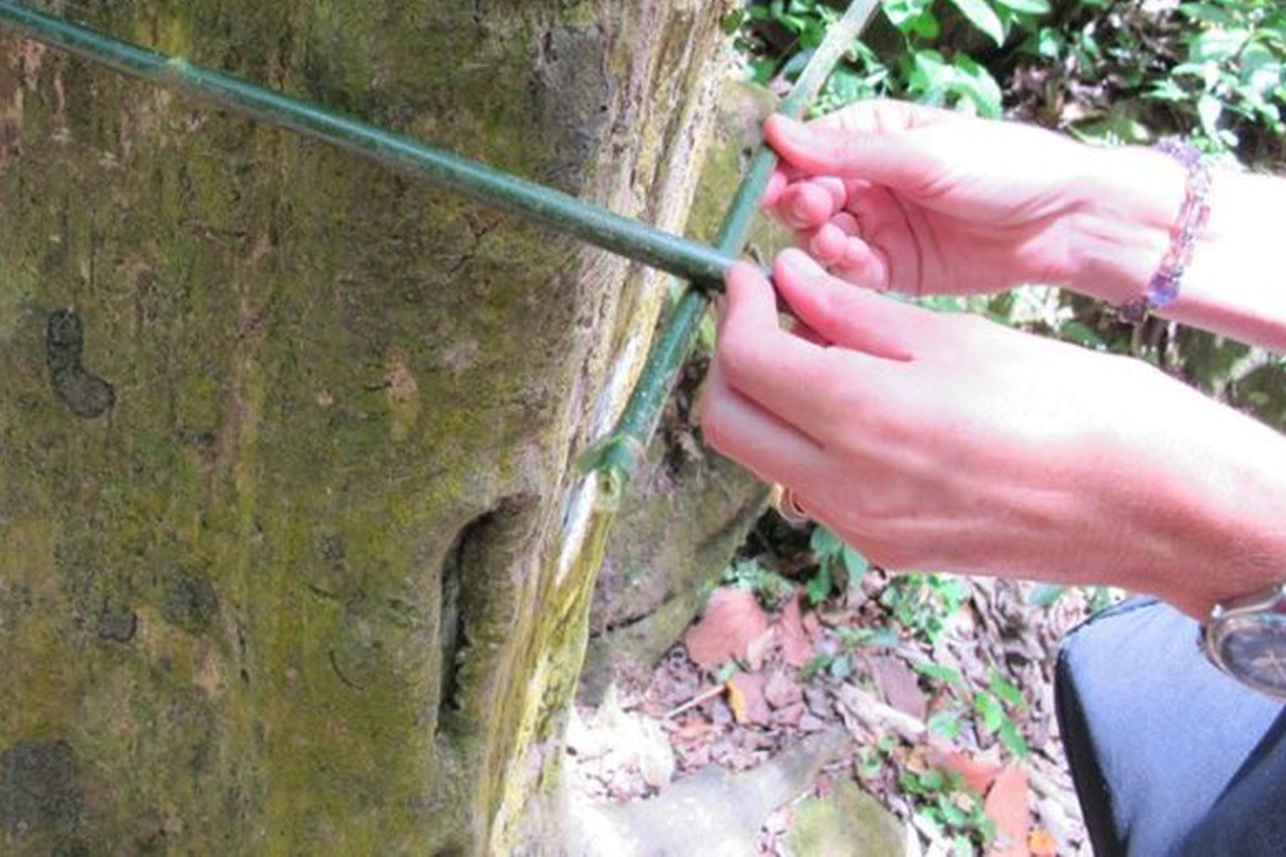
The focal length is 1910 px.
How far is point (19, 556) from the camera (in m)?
0.766
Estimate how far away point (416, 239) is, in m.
0.637
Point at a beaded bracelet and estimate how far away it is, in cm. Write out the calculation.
Position in the image: (1180, 236)
Edge pixels: (1144, 320), (1198, 150)
Span in pixels = √((1198 − 1144)² + (320 − 150)²) = 178 px
Actual span ≈ 7.9 cm
Distance from the camera = focal length × actual span / span in pixels = 1910 × 7.9 / 178 = 84.8 cm
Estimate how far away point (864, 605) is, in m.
1.367
